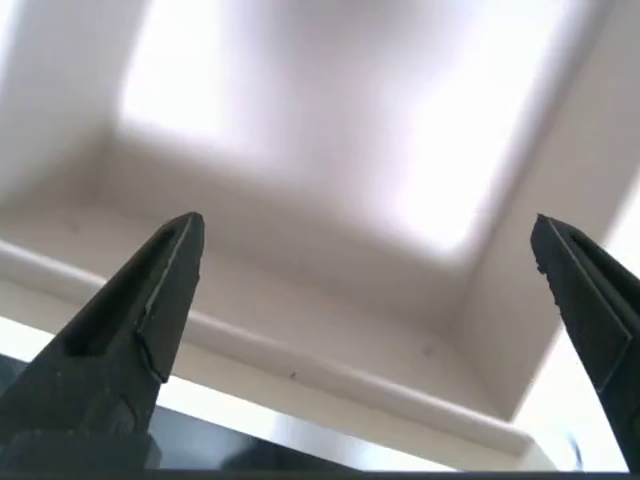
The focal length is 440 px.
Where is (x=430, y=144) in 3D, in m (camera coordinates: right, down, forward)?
(0.087, -0.075, 0.340)

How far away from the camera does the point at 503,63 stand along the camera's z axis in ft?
1.056

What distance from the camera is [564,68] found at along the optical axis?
1.021 ft

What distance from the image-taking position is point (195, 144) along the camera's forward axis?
33.5 cm

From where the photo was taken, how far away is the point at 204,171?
0.335m

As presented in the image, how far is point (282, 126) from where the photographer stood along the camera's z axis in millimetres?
339

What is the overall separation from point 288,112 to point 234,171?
0.062 m

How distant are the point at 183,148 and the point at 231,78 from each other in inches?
2.53

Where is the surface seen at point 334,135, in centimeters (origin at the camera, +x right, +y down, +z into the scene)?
(1.1, -8.2, 34.0)

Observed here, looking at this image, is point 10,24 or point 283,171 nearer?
point 10,24

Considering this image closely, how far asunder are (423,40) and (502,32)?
5.9 cm

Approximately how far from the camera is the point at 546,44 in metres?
0.317

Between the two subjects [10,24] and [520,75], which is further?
[520,75]

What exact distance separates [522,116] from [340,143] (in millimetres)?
141

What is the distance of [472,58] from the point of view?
1.056ft

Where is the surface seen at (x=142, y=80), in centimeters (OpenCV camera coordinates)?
(-13.1, -11.8, 32.8)

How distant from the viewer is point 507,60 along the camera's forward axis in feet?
1.054

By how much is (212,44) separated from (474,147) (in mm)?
212

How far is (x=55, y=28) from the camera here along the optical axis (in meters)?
0.236

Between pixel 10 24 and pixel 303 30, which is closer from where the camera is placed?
pixel 10 24

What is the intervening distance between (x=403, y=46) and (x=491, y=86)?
0.242 feet
